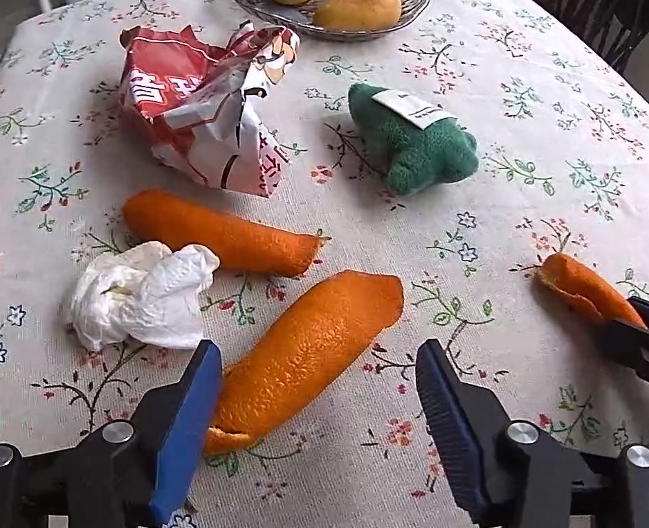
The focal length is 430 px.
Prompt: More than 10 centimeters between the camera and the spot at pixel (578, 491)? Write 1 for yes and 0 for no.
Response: 0

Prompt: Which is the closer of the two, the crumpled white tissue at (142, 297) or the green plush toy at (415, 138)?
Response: The crumpled white tissue.

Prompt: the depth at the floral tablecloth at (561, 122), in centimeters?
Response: 23.9 centimeters.

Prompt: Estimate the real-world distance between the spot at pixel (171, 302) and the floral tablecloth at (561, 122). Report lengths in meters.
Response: 0.253 meters.

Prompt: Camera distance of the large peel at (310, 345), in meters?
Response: 0.128 meters.

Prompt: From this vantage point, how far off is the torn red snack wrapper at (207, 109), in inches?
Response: 5.7 inches.

